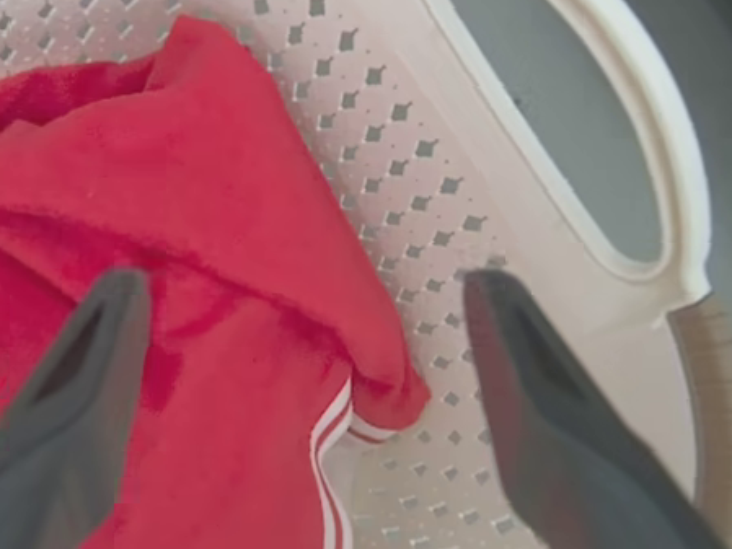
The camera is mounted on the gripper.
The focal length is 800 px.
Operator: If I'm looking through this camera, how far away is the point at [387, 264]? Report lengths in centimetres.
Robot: About 24.0cm from the camera.
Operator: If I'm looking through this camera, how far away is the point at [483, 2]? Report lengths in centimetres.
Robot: About 36.5cm from the camera.
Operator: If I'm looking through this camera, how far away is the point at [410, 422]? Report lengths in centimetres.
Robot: About 25.1cm from the camera.
